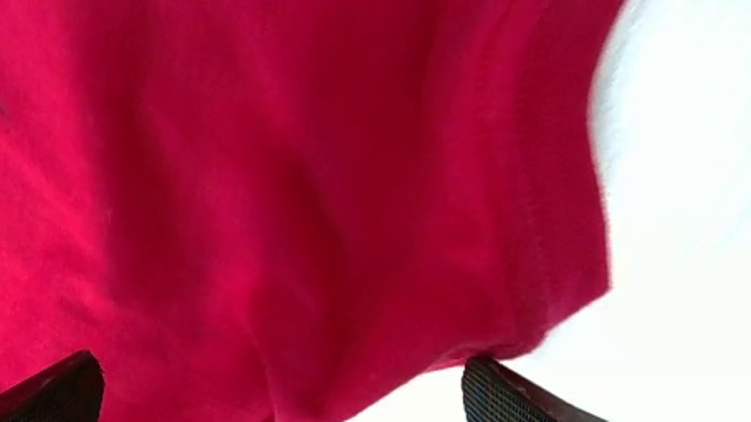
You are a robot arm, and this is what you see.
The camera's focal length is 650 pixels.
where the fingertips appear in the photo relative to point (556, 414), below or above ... above
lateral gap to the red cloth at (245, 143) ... left: 0.7 cm
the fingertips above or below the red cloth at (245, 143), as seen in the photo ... below
